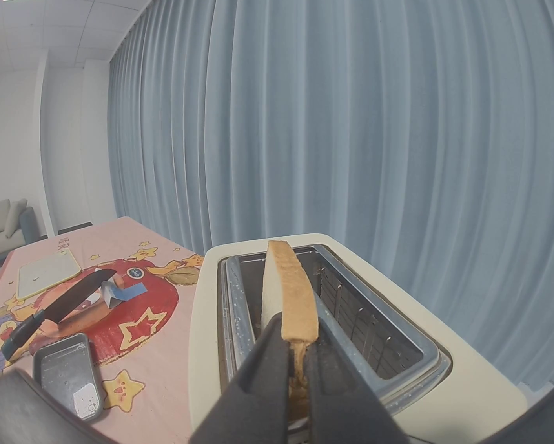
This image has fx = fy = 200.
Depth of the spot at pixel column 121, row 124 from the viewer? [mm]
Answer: approximately 2160mm
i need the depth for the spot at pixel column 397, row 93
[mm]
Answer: approximately 531mm
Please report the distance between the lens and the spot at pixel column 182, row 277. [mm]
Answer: approximately 421mm
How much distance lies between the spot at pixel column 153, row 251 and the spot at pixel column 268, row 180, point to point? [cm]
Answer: approximately 56.1cm
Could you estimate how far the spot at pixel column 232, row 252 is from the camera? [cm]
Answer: approximately 18.6cm
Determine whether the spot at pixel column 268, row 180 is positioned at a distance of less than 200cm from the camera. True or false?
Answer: true
